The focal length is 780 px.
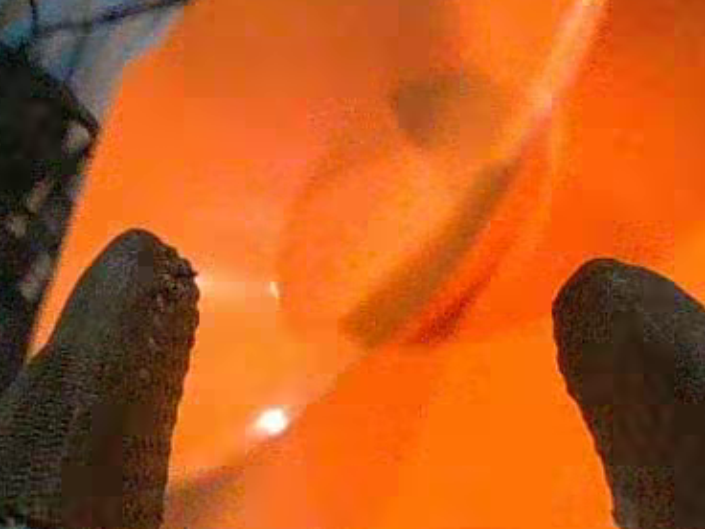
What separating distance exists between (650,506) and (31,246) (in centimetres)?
36.0

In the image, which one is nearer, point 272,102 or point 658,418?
point 658,418

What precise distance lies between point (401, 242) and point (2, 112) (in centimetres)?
39.5

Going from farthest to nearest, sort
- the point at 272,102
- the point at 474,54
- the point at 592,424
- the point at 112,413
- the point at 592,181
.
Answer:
the point at 272,102
the point at 474,54
the point at 592,181
the point at 592,424
the point at 112,413

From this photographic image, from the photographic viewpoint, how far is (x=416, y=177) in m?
0.223

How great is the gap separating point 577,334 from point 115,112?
0.202 meters

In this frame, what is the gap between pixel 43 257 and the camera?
0.380 meters

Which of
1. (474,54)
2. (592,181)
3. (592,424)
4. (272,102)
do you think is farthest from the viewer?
(272,102)

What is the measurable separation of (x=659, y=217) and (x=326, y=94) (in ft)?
0.402

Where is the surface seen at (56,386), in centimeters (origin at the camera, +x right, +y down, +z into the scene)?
(-2.7, 1.1, 6.9)

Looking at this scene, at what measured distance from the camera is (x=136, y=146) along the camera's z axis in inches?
10.11

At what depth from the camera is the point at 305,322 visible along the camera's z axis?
230 mm

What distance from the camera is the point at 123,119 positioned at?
25.8 cm

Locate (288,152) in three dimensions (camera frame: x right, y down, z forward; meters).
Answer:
(-0.022, -0.037, 0.258)

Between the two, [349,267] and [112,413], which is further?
[349,267]

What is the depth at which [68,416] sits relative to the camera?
66 mm

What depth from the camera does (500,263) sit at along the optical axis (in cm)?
18.9

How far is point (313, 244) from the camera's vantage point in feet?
0.806

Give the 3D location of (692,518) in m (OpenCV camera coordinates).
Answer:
(0.032, 0.024, 0.074)

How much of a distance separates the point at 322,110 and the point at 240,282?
0.063 meters

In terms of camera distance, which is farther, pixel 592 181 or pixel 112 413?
pixel 592 181

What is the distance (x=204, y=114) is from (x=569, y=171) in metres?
0.130

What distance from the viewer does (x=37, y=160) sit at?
497 millimetres
